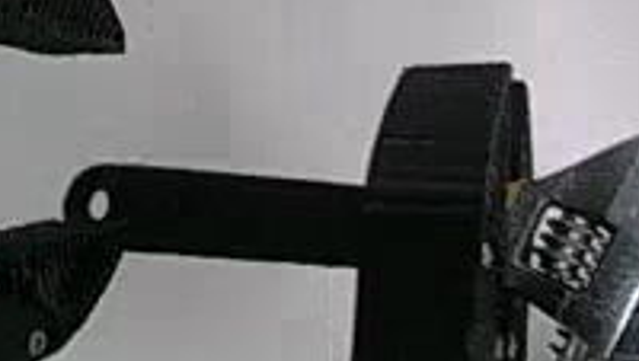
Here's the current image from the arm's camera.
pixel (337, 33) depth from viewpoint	340 mm
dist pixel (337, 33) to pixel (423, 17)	50 mm
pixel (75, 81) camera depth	299 mm
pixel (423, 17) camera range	356 mm
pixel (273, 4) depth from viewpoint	324 mm
